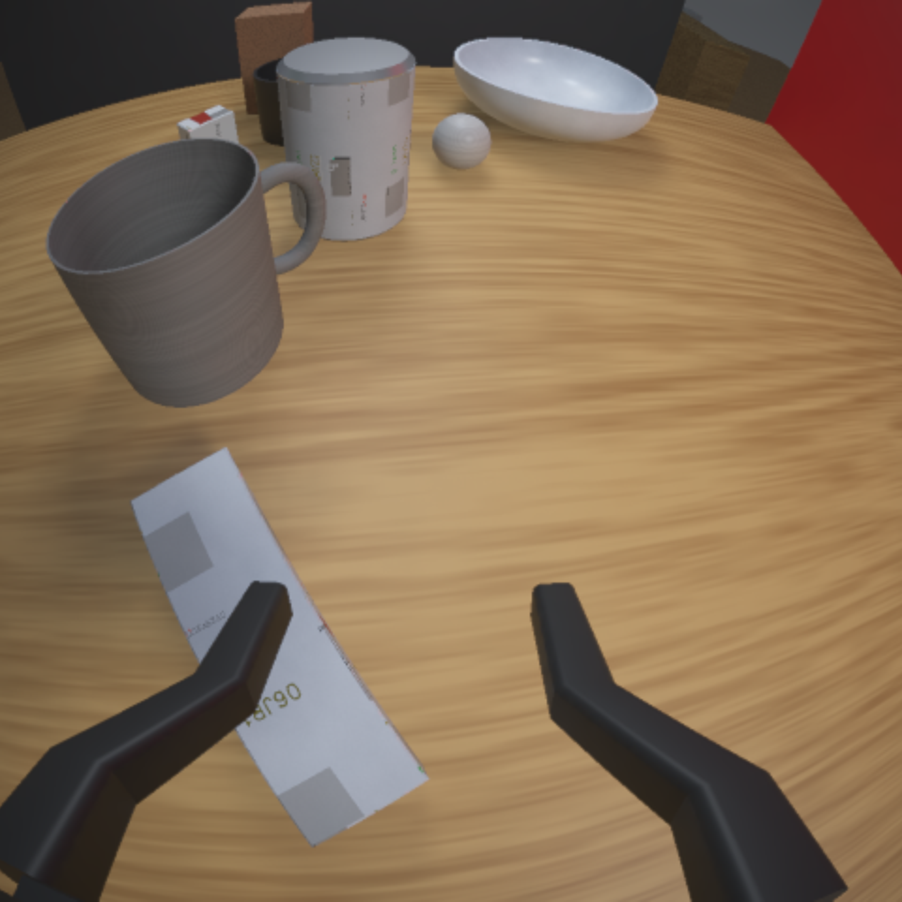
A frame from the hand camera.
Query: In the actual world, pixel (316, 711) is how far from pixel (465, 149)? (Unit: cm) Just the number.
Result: 33.8
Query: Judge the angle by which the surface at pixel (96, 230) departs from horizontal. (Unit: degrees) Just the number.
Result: 89
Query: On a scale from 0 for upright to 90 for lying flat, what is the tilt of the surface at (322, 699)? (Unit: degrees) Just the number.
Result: 90
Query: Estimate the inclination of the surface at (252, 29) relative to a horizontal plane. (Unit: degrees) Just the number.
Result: 90
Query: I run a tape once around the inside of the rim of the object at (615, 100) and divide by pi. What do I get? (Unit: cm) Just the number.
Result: 17.6
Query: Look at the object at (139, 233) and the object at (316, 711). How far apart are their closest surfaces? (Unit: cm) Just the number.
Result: 5.4
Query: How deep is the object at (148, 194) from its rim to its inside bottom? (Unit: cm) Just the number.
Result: 8.5
